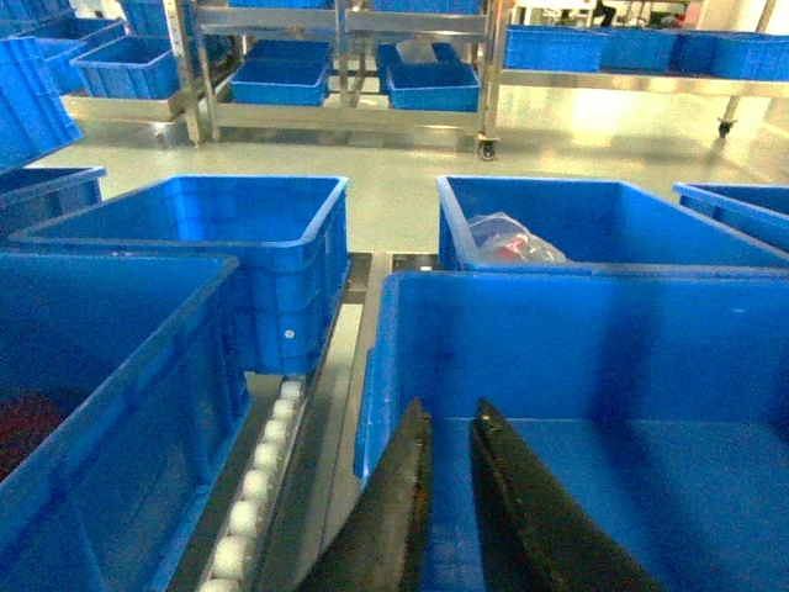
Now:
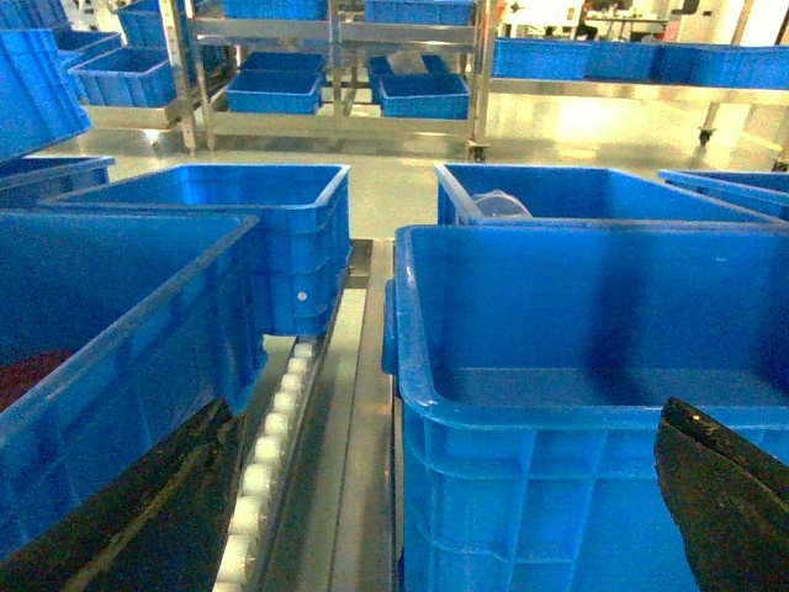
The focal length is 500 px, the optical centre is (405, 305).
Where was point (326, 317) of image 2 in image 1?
[315, 352]
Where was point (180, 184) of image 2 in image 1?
[172, 197]
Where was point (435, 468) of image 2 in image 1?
out of view
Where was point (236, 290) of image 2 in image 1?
[211, 344]
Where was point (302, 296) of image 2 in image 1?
[289, 334]
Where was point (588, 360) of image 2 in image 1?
[590, 411]
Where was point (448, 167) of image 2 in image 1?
[450, 180]
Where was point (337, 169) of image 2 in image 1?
[334, 182]
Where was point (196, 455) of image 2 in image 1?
on the gripper
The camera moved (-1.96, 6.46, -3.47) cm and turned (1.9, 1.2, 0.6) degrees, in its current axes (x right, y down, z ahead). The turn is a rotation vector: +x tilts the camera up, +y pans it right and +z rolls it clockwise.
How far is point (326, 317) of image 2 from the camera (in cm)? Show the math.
Same point in image 1: (315, 352)
Lens distortion: small
Corrected for the turn = (315, 352) rotated by (-1.9, -1.2, -0.6) degrees = (304, 370)
Shift in y = 370 - 317 = 53 px
Pixels from centre = 370 - 305 = 65 px
Depth = (focal length × move down - pixels from centre × move ahead) / shift = (500 × 6.46 - 65 × (-3.47)) / 53 = (3230 - (-225.55)) / 53 = 3455.55 / 53 = 65.2 cm
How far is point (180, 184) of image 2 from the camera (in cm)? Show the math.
Same point in image 1: (172, 197)
Lens distortion: small
Corrected for the turn = (172, 197) rotated by (-1.9, -1.2, -0.6) degrees = (160, 216)
Shift in y = 216 - 184 = 32 px
Pixels from centre = 216 - 305 = -89 px
Depth = (focal length × move down - pixels from centre × move ahead) / shift = (500 × 6.46 - (-89) × (-3.47)) / 32 = (3230 - 308.83) / 32 = 2921.17 / 32 = 91.3 cm
